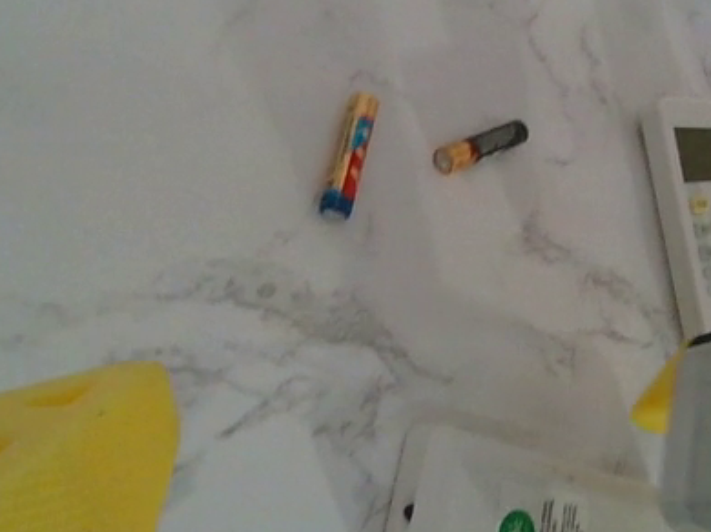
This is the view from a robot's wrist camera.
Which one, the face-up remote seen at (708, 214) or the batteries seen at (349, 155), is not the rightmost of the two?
The batteries.
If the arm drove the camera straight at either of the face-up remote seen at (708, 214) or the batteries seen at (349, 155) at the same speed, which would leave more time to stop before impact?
The face-up remote.
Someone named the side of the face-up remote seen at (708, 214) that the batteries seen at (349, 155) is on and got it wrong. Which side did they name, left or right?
Right.
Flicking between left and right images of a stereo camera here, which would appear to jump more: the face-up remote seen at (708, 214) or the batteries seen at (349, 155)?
The batteries.
